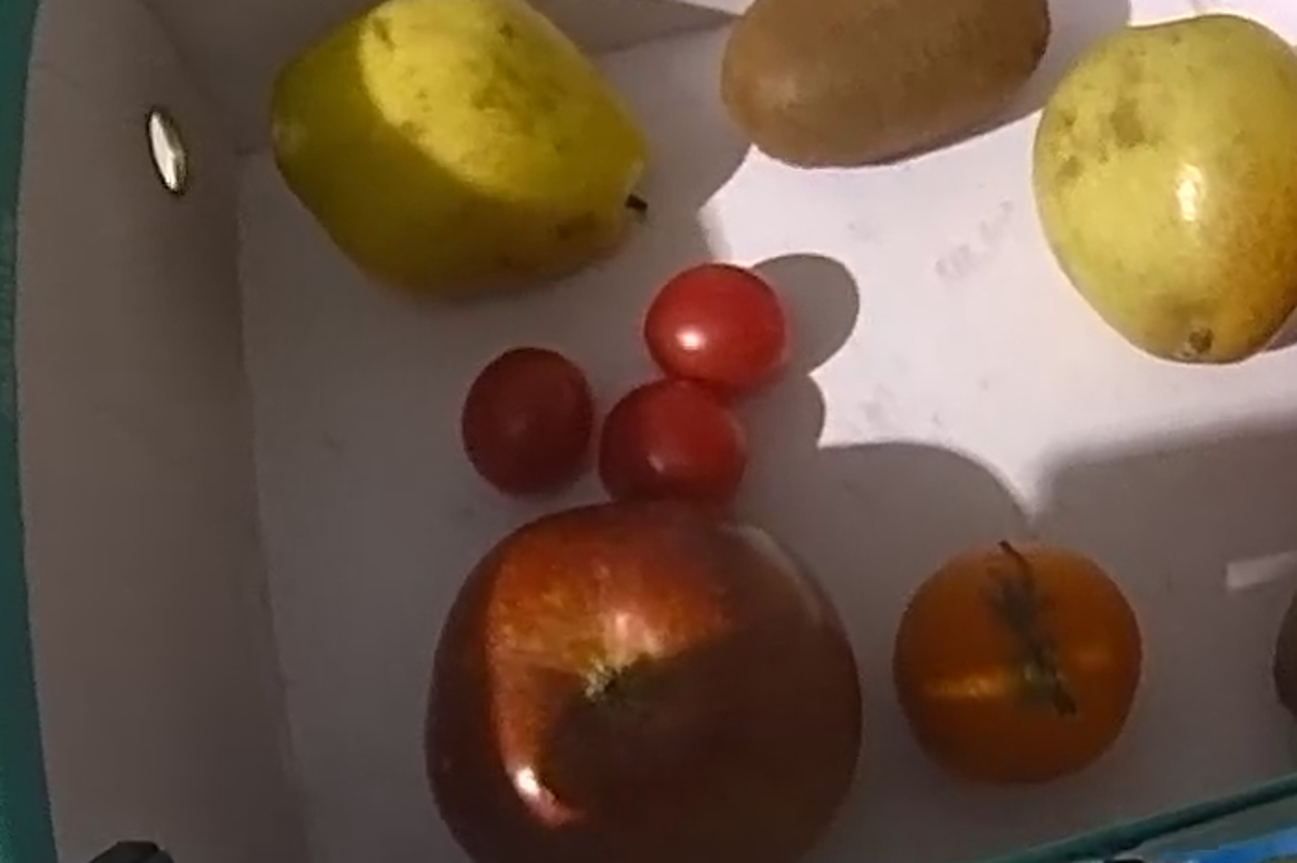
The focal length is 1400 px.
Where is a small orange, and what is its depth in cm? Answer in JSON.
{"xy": [1020, 640], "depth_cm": 21.3}
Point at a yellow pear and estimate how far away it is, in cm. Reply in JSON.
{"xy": [462, 155], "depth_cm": 24.7}
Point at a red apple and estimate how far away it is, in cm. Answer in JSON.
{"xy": [648, 683], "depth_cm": 19.9}
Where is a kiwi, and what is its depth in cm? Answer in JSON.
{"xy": [897, 45], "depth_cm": 25.9}
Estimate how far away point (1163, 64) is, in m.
0.227
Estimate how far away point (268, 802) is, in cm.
24.1
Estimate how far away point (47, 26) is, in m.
0.214
